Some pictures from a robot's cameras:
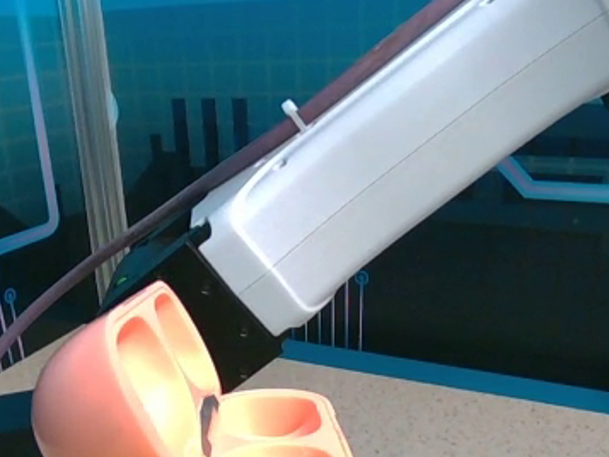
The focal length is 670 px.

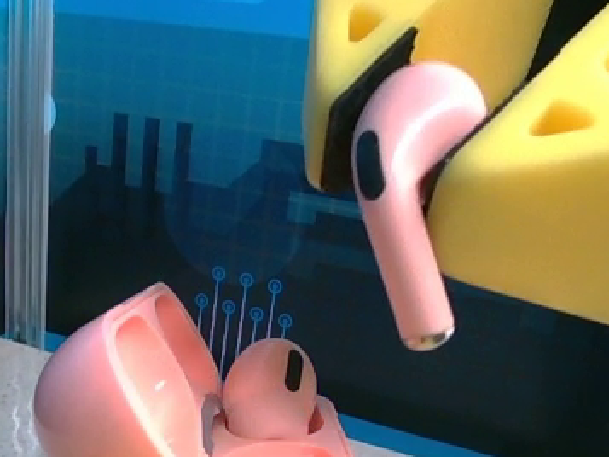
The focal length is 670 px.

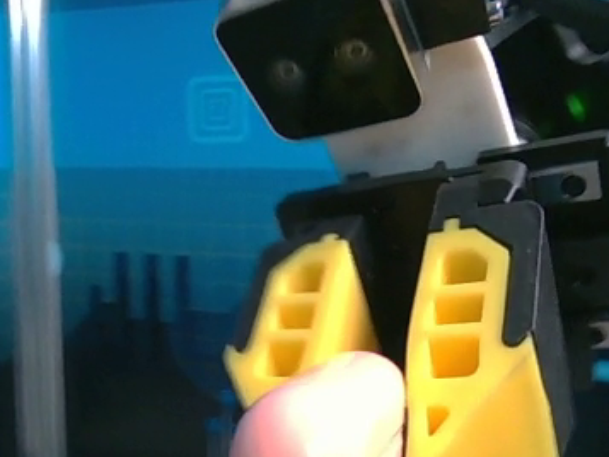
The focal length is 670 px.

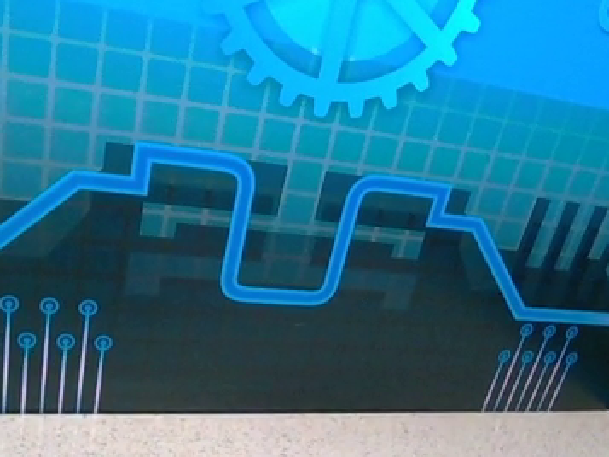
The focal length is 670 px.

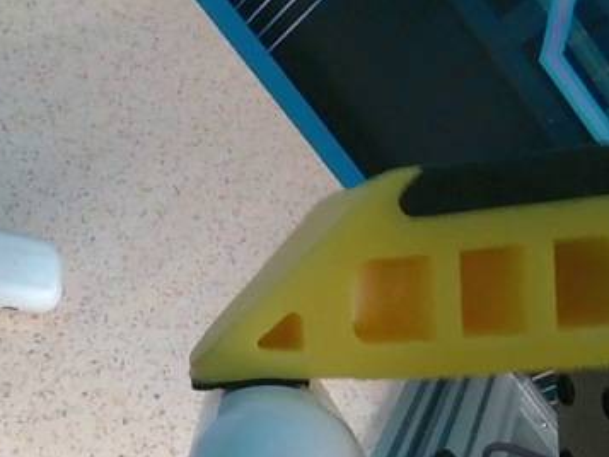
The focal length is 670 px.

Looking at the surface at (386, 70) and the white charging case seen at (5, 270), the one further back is the surface at (386, 70).
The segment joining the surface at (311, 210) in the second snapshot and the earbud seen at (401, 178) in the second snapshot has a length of 678 mm.
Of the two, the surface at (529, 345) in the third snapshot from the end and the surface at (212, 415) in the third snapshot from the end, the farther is the surface at (212, 415) in the third snapshot from the end.
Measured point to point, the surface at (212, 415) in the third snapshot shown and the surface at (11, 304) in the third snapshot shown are 299 mm apart.
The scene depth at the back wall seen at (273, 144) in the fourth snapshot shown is 645 mm.
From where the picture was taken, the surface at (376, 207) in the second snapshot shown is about 73 mm away.
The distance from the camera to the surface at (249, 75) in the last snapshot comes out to 656 mm.
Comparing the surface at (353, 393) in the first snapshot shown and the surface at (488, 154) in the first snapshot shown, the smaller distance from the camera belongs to the surface at (488, 154) in the first snapshot shown.
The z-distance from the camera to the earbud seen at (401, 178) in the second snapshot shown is 73 mm.
